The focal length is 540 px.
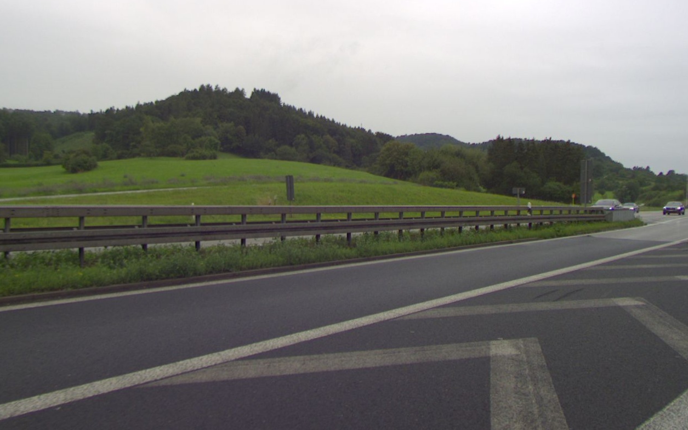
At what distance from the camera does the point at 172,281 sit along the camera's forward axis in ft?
31.6

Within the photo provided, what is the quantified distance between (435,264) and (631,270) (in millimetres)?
4180

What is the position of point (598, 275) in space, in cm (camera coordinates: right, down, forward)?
(521, 118, 1202)

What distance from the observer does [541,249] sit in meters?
17.5

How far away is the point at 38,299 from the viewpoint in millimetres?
7777

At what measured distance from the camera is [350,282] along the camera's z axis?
10.1 metres

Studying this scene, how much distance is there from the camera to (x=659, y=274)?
12040mm

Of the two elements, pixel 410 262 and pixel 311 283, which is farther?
pixel 410 262

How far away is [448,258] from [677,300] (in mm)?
5875

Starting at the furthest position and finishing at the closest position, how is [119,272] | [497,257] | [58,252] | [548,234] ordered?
[548,234], [497,257], [58,252], [119,272]

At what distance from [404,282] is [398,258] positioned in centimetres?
401

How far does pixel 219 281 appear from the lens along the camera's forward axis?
9.57 metres

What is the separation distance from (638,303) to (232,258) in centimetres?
736

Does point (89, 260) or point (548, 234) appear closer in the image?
point (89, 260)

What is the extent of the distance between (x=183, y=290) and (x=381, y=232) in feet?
29.1

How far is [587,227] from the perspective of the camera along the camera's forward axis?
93.1 ft

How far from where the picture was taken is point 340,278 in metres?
10.2

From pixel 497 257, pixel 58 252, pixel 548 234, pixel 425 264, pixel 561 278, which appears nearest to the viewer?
pixel 58 252

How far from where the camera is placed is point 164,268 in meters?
9.71

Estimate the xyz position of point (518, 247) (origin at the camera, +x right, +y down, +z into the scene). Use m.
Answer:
(5.40, 0.95, 17.85)

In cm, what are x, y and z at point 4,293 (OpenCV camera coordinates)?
(-504, 113, 761)

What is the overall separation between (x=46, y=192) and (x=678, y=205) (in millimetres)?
70965
